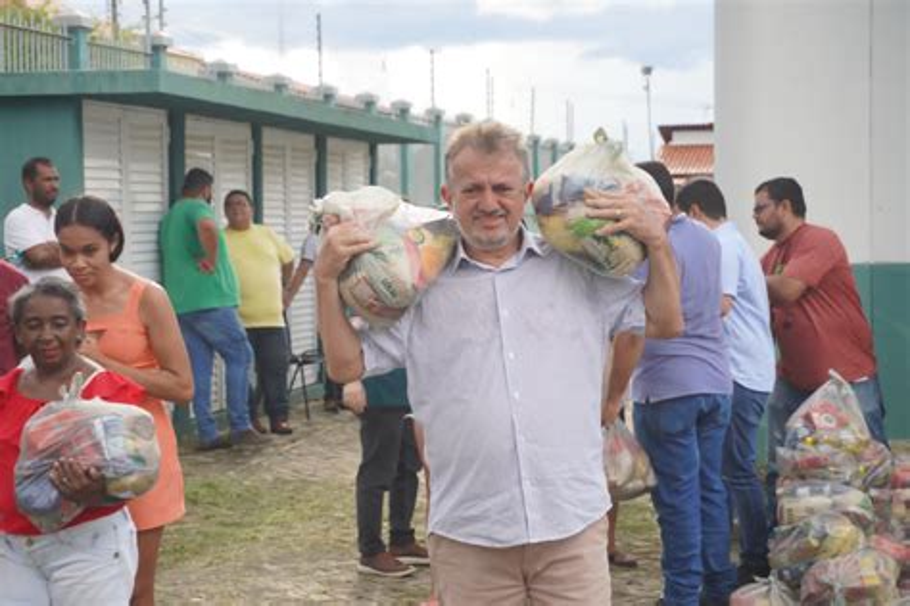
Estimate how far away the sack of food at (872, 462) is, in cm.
645.7
